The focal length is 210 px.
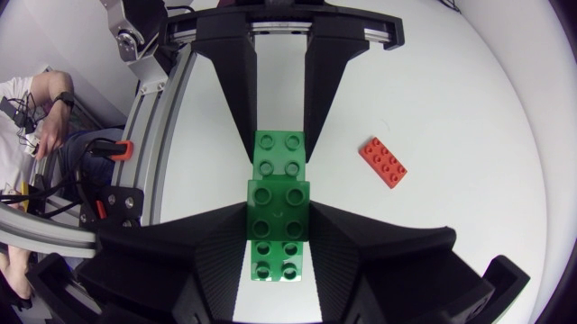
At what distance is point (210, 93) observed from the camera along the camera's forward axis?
1.014 feet

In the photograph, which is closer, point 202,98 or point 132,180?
point 132,180

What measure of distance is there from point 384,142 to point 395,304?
0.848 ft

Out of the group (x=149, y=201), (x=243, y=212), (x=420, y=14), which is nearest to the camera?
(x=243, y=212)

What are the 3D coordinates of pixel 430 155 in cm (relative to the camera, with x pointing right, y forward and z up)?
(21.4, 23.8, -0.5)

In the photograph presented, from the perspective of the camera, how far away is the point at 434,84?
285 mm

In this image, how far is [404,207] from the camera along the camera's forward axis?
217 millimetres

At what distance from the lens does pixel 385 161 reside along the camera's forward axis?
0.232 meters

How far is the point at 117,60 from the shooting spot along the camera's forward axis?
92.0cm

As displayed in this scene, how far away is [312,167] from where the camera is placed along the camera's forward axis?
24.8 cm

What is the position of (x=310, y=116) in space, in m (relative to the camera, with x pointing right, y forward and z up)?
(0.017, 0.114, 0.020)

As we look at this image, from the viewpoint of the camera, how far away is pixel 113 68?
895 mm

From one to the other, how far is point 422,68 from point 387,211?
282 mm

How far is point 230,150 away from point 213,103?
88 mm

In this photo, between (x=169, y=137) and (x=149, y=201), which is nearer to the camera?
(x=149, y=201)

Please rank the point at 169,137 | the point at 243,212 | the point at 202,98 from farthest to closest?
the point at 202,98 > the point at 169,137 > the point at 243,212

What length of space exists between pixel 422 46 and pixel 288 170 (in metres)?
0.439

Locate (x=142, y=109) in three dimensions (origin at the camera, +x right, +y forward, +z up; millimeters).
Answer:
(-215, 263, 66)

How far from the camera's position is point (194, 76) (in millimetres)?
331

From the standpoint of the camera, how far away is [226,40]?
0.094 meters

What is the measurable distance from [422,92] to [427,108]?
0.110 feet

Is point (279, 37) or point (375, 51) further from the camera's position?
point (279, 37)

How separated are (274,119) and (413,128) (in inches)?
8.07
